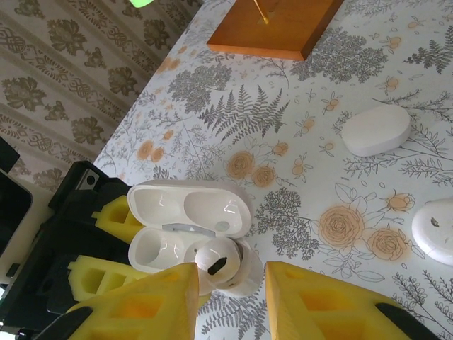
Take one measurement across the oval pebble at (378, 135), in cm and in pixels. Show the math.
True span ≈ 4.3 cm
Edge pixels: (369, 110), (385, 151)
Span in the image = sqrt((385 - 369)^2 + (151 - 110)^2) = 44 px
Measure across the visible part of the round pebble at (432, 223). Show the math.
True span ≈ 4.3 cm
Edge pixels: (432, 201), (432, 258)
Span in the image = 258 - 201 = 57 px
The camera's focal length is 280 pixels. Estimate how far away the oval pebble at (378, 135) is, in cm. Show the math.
Depth = focal length * true span / span in the image = 280 * 4.3 / 44 = 27.4 cm
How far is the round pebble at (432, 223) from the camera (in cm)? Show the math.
Depth = focal length * true span / span in the image = 280 * 4.3 / 57 = 21.1 cm
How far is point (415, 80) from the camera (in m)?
0.28
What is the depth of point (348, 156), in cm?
28.6
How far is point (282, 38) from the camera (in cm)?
39.7
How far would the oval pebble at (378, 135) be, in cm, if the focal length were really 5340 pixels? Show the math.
Depth = focal length * true span / span in the image = 5340 * 4.3 / 44 = 521.9 cm
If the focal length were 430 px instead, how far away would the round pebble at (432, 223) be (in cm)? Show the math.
Depth = focal length * true span / span in the image = 430 * 4.3 / 57 = 32.4 cm
